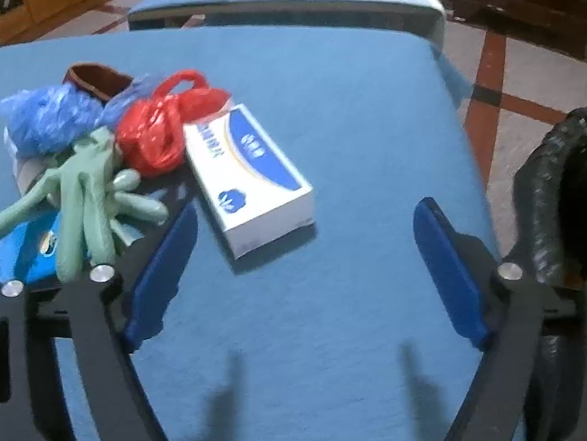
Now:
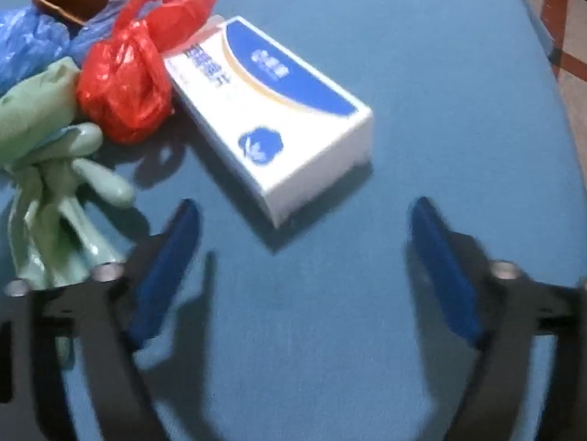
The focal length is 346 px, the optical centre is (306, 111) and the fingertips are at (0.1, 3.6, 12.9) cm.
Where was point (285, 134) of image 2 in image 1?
[249, 196]
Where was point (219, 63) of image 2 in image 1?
[219, 140]
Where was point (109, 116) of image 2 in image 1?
[138, 157]
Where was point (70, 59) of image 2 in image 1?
[107, 127]
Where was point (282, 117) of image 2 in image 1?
[250, 185]
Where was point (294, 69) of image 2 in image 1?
[267, 153]
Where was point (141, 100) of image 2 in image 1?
[163, 149]
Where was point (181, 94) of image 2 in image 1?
[188, 155]
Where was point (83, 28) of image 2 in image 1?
[110, 103]
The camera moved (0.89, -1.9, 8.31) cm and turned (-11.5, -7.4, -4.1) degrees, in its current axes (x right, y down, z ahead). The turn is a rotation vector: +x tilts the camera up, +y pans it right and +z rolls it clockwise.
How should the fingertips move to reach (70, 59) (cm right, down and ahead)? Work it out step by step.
In image 1: (107, 127)
Lens distortion: too large to triangulate
Depth by eye ~ 15.1 cm
Right of the camera ~ -12.6 cm
Down from the camera ~ -2.8 cm
From the fingertips = (right, down, depth) - fingertips = (-12.6, -2.8, 15.1) - (0.1, 3.6, 12.9) = (-12.7, -6.4, 2.2) cm
Between the fingers? no
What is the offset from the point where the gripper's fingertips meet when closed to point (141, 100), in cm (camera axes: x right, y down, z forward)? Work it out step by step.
In image 1: (163, 149)
Lens distortion: significant, but it mostly cancels in the depth
Corrected for the turn = (163, 149) rotated by (11.5, 7.4, 4.1) degrees = (213, 71)
Parallax in x = 213 - 141 = 72 px
Pixels from centre = 213 - 306 = -93 px
Depth = (focal length * move right - pixels from centre * move ahead) / parallax = (346 * 0.89 - (-93) * 8.31) / 72 = (307.94 - (-772.83)) / 72 = 1080.77 / 72 = 15.0 cm
Right of the camera ~ -7.8 cm
Down from the camera ~ -0.5 cm
From the fingertips = (right, down, depth) - fingertips = (-7.8, -0.5, 15.0) - (0.1, 3.6, 12.9) = (-7.9, -4.1, 2.1) cm
Between the fingers? no
